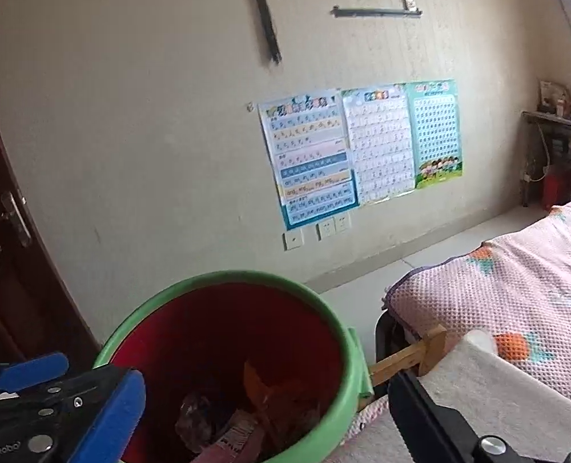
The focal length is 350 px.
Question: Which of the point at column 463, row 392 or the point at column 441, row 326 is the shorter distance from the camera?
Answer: the point at column 463, row 392

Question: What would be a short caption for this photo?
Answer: Gripper over a bin in a bedroom

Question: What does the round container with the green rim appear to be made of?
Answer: Plastic

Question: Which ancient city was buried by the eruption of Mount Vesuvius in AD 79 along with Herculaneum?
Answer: Pompeii

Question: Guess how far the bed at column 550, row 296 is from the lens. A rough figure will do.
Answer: 0.74 m

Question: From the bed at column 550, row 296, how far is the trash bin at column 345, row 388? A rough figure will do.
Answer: 0.85 m

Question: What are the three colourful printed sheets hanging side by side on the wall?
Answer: Posters or charts

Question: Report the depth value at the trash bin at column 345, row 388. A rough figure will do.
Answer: 0.23 m

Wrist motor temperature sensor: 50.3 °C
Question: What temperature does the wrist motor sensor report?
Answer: 50.3 °C

